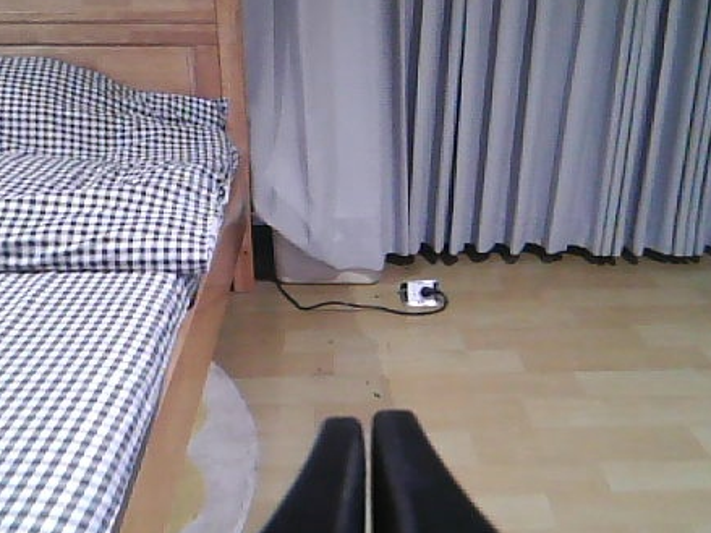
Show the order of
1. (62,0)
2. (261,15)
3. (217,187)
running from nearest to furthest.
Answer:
(217,187) < (62,0) < (261,15)

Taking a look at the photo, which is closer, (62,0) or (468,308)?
(62,0)

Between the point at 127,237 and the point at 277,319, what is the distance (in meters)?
0.91

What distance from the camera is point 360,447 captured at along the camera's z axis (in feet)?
0.30

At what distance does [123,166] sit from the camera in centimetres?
166.4

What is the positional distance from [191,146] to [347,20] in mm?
614

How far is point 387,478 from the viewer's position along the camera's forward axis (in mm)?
93

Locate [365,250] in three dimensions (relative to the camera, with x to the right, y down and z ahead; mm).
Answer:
(30, -49, 2392)

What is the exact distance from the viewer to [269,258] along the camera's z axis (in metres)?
2.46

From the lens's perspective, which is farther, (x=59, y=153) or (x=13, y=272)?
(x=59, y=153)

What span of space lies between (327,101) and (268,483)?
1.18m

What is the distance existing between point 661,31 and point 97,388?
2029 mm

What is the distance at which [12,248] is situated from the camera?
1327 mm

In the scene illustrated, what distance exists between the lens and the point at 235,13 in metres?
2.11

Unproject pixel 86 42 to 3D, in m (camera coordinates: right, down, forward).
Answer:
(-0.700, -0.584, 2.115)

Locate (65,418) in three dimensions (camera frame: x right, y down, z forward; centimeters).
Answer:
(-33.8, 17.8, 94.4)

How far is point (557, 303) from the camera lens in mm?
2352

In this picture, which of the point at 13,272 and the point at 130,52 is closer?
the point at 13,272

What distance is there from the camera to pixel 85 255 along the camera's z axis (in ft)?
4.38

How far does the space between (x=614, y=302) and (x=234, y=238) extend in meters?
1.15

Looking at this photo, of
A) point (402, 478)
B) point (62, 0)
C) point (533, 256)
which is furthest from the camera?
point (533, 256)

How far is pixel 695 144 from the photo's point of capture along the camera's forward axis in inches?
97.86

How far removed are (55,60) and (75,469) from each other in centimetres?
149.5
